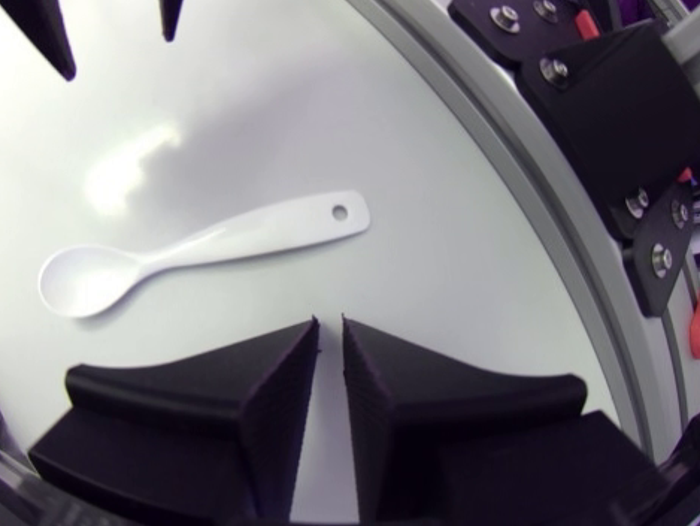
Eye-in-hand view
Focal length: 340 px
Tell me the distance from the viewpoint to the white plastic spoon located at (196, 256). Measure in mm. Roughly 113 mm from the viewpoint.
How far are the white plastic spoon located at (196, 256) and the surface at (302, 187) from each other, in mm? About 47 mm apart.
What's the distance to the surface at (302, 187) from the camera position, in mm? 124 mm or so.
